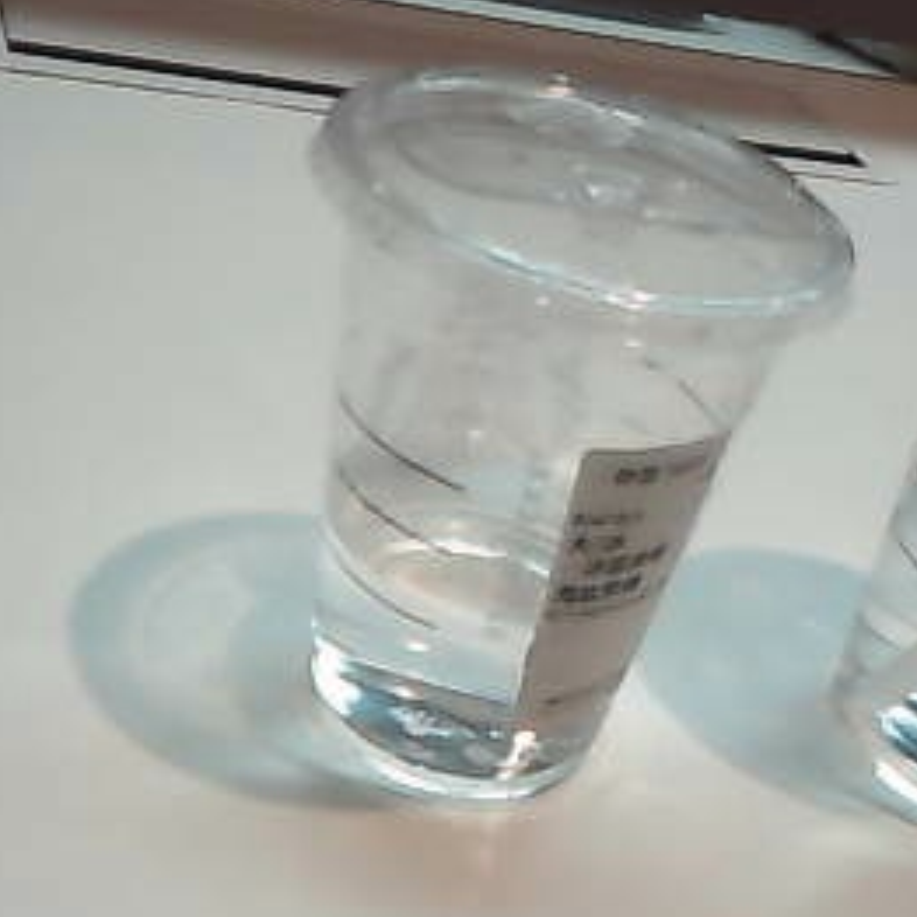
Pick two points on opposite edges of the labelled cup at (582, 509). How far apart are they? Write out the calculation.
Physical span ≈ 13.1 cm
Opposite edges: (582, 89), (582, 754)
Span in the image = 754 - 89 = 665 px
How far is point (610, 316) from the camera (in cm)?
25.1
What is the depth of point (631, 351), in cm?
25.6
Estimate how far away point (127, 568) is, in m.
0.362
